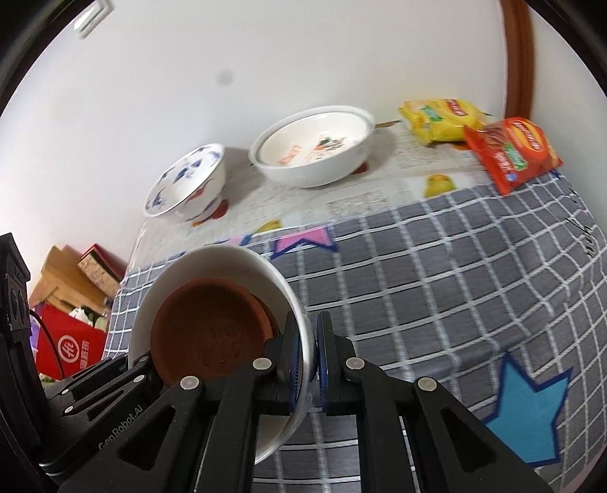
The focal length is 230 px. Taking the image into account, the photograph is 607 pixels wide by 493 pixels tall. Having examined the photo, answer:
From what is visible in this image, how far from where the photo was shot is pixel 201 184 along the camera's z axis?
308 millimetres

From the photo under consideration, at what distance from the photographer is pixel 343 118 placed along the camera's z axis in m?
0.354

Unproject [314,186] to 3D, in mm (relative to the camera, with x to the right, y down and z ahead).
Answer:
(9, -101, 317)

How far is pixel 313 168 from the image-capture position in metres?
0.276

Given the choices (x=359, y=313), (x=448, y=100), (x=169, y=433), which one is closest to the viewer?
(x=169, y=433)

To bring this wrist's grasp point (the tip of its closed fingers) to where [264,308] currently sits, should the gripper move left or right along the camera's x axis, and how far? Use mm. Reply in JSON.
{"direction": "left", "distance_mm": 23}

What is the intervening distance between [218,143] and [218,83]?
13.0 cm

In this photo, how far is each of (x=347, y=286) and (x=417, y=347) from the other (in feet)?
0.320

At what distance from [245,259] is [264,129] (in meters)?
0.385

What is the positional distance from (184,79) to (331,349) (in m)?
0.478

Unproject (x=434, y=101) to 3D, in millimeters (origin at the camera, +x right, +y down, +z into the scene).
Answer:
(229, -286, 309)

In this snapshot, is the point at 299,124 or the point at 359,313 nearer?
the point at 359,313

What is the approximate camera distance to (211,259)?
13.1 cm

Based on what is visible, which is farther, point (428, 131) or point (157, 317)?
point (428, 131)

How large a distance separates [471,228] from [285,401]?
0.895 ft

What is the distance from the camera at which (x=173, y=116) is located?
0.341 metres

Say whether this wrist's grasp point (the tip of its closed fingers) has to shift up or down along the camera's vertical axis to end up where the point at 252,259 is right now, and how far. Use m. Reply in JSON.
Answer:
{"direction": "up", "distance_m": 0.036}

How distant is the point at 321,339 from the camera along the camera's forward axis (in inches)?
3.64

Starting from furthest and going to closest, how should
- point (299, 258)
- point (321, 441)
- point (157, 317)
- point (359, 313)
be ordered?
point (299, 258)
point (359, 313)
point (321, 441)
point (157, 317)

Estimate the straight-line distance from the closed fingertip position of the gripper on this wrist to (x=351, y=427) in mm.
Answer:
125

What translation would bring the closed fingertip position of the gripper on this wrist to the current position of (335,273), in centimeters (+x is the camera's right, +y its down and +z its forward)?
(2.9, -2.0, 12.6)

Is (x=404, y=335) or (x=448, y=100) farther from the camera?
(x=448, y=100)

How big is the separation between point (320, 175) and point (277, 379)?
0.876 ft

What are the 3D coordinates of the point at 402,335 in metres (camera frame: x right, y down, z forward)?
(0.089, 0.073, 0.199)

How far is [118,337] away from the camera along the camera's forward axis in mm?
298

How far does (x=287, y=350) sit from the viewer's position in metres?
0.084

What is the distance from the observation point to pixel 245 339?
0.393 ft
